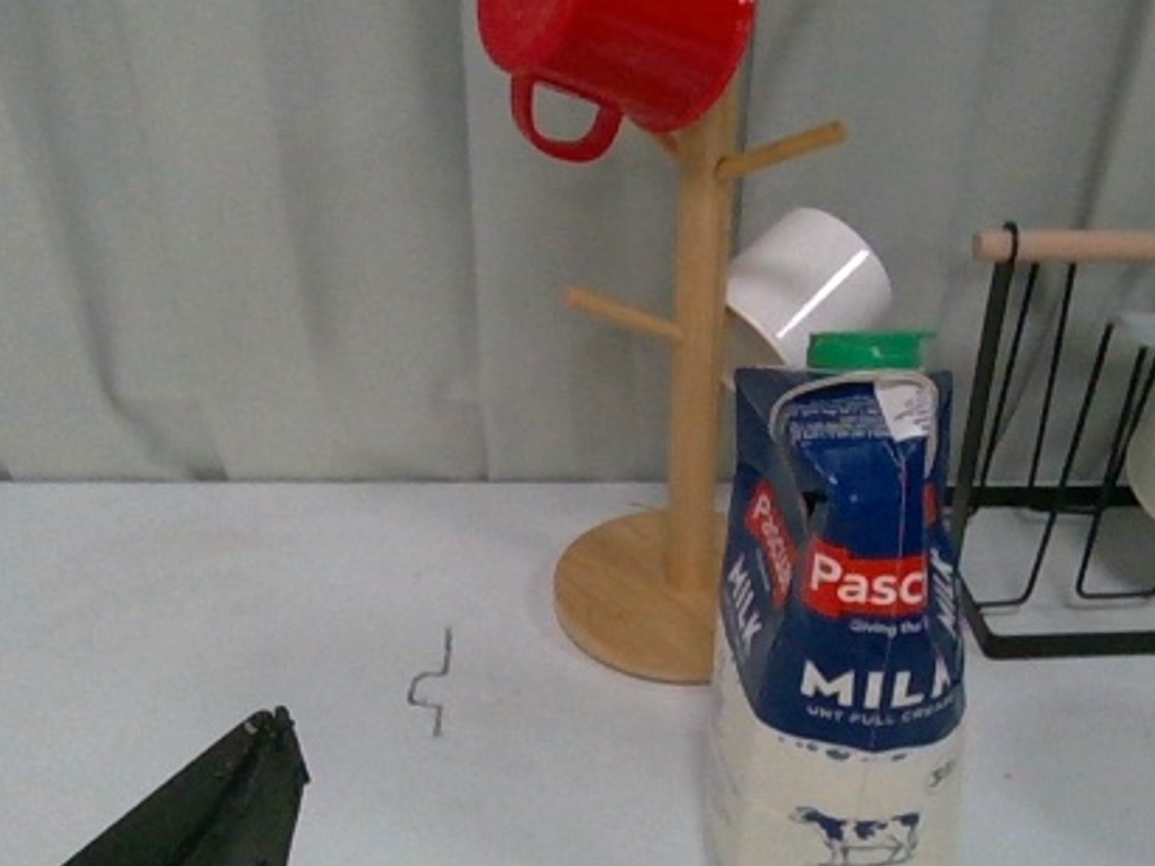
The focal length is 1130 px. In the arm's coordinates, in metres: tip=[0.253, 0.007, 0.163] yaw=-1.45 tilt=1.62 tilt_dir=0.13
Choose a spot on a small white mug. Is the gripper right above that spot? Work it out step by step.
Small white mug: at (807, 279)
Spot straight below the gripper: below the image
Error right in the image ≈ 0.066 m
Error up in the image ≈ 0.377 m
Image right, in the arm's axes = (cos(yaw), sin(yaw)) = (cos(-1.45), sin(-1.45)) = (0.121, -0.993)
Image up, in the arm's axes = (-sin(yaw), cos(yaw)) = (0.993, 0.121)
Move = error right × image right + error up × image up = 0.066 × (0.121, -0.993) + 0.377 × (0.993, 0.121) = (0.382, -0.020) m
New position = tip + move = (0.253, 0.007) + (0.382, -0.020) = (0.635, -0.013) m
Length of the move = √(0.382² + (-0.020)²) = 0.383 m
Lined up (within 0.02 m)? 0.383 ≥ 0.02, so no
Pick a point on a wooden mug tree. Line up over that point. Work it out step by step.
Wooden mug tree: at (639, 580)
Spot straight below the gripper: below the image
Error right in the image ≈ 0.001 m
Error up in the image ≈ 0.371 m
Image right, in the arm's axes = (cos(yaw), sin(yaw)) = (cos(-1.45), sin(-1.45)) = (0.121, -0.993)
Image up, in the arm's axes = (-sin(yaw), cos(yaw)) = (0.993, 0.121)
Move = error right × image right + error up × image up = 0.001 × (0.121, -0.993) + 0.371 × (0.993, 0.121) = (0.369, 0.044) m
New position = tip + move = (0.253, 0.007) + (0.369, 0.044) = (0.622, 0.051) m
Length of the move = √(0.369² + 0.044²) = 0.372 m
Already lined up (within 0.02 m)? 0.372 ≥ 0.02, so no
